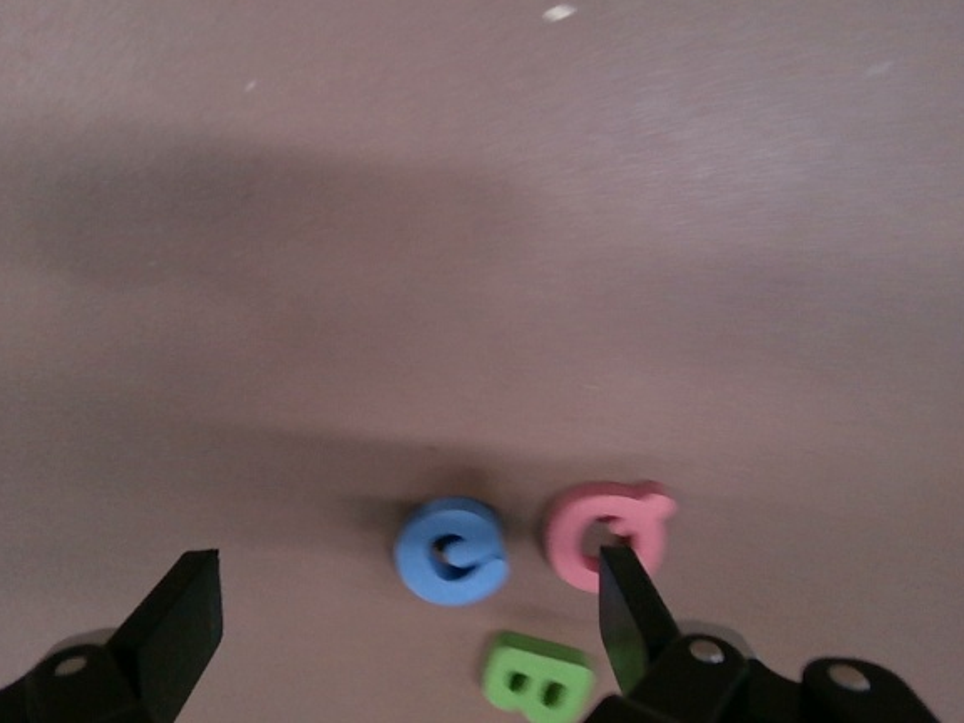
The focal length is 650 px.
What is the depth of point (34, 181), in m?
0.171
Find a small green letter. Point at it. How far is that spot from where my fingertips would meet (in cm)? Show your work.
Where the fingertips would meet: pixel (409, 559), depth ≈ 16.4 cm
Small green letter: pixel (539, 680), depth ≈ 19.8 cm
Ahead = object depth - fingertip depth = 19.8 - 16.4 = 3.4 cm
Right of the fingertips ≈ 3.8 cm
Down from the fingertips ≈ 5.0 cm
Distance = √(ahead² + right² + down²) = √(3.4² + 3.8² + 5.0²) = 7.1 cm
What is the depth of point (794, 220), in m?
0.174
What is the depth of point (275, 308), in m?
0.179
